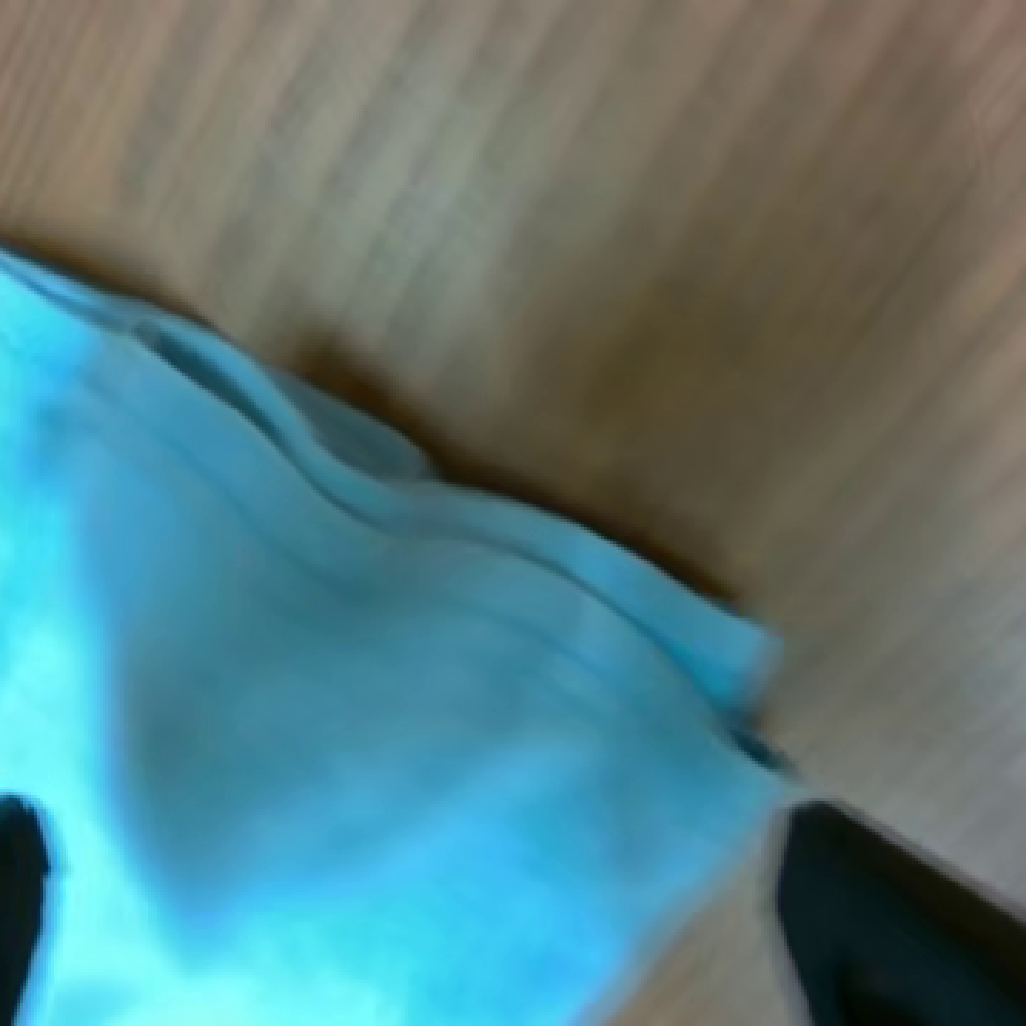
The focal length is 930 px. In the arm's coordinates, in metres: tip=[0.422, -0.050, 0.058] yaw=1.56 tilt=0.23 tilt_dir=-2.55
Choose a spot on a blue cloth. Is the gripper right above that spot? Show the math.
Blue cloth: pixel (346, 696)
Where the gripper would land: (460, 635)
Gap right in the image ≈ -0.019 m
Gap up in the image ≈ -0.012 m
Image right, in the arm's axes = (cos(yaw), sin(yaw)) = (cos(1.56), sin(1.56)) = (0.011, 1.000)
Image up, in the arm's axes = (-sin(yaw), cos(yaw)) = (-1.000, 0.011)
Move = gap right × image right + gap up × image up = -0.019 × (0.011, 1.000) + (-0.012) × (-1.000, 0.011) = (0.012, -0.019) m
Target = tip + move = (0.422, -0.050) + (0.012, -0.019) = (0.434, -0.069) m
Distance to move = √(0.012² + (-0.019)²) = 0.022 m
Lined up (within 0.02 m)? 0.022 ≥ 0.02, so no
